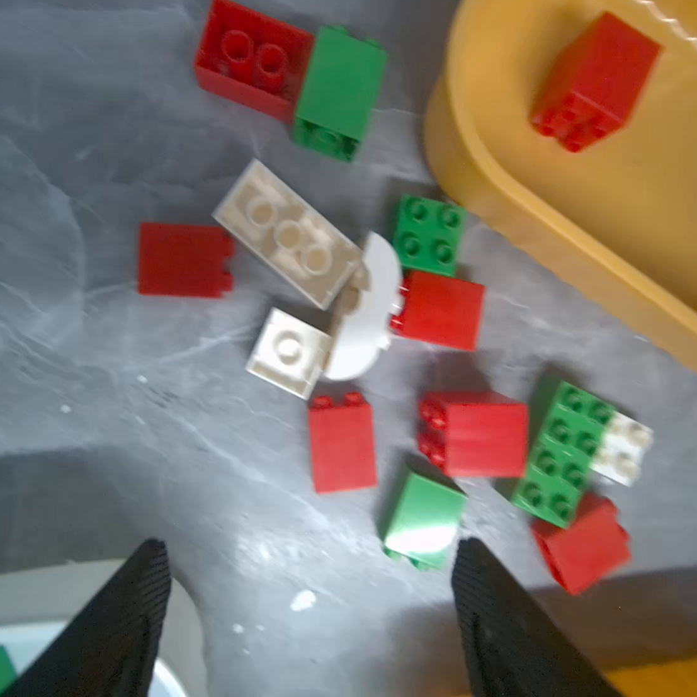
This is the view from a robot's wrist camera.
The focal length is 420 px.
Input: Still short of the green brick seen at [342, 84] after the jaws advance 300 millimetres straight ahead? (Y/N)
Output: N
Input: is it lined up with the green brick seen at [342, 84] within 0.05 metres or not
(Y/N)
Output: N
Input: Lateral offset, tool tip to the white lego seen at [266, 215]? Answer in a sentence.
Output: The arm's lateral step to align the jaws with the white lego seen at [266, 215] is 2.2 centimetres to the left.
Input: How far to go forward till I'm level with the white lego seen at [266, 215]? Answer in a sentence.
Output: Ignoring sideways offset, the white lego seen at [266, 215] is ahead of the fingertips along the approach axis by 13.2 centimetres.
